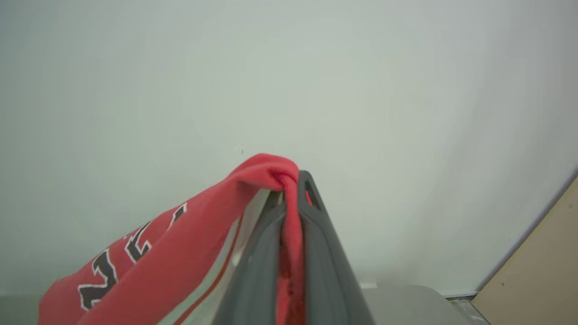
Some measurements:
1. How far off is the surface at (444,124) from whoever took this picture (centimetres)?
57.7 centimetres
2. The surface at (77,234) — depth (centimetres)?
47.8 centimetres
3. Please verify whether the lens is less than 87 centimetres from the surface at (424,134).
yes
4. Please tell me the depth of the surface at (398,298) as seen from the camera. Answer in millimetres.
646 millimetres
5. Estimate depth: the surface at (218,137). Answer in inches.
18.3 inches
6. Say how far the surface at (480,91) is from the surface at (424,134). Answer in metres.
0.174 metres
